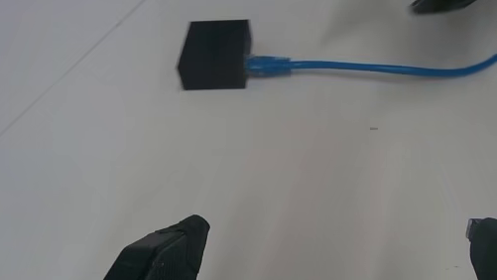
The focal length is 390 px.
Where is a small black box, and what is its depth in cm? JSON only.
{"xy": [217, 47], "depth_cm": 25.5}
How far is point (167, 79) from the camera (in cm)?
26.6
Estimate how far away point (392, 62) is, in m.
0.26
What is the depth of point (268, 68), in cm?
25.8
